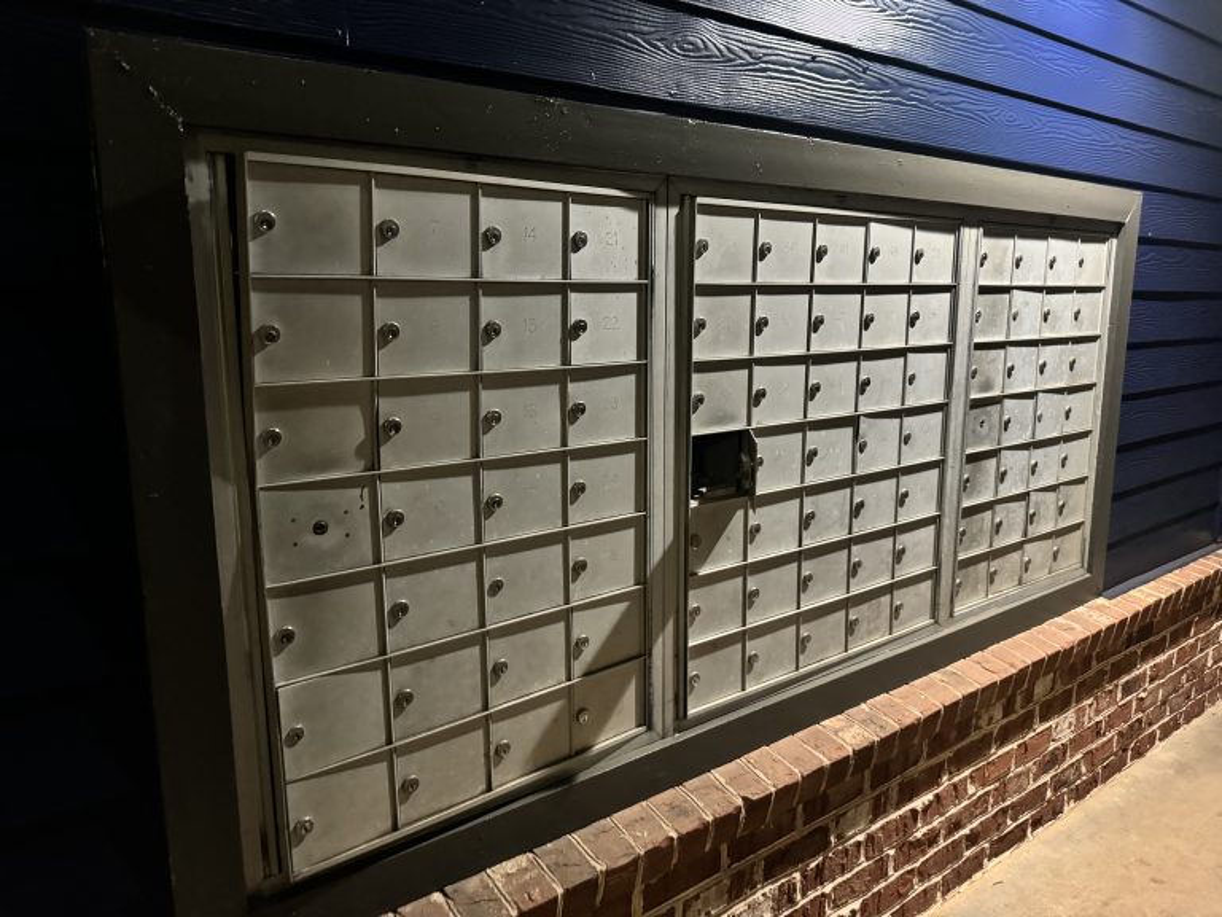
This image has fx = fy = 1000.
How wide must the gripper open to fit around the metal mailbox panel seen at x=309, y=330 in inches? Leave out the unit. 5.3
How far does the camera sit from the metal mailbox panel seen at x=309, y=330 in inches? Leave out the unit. 45.1
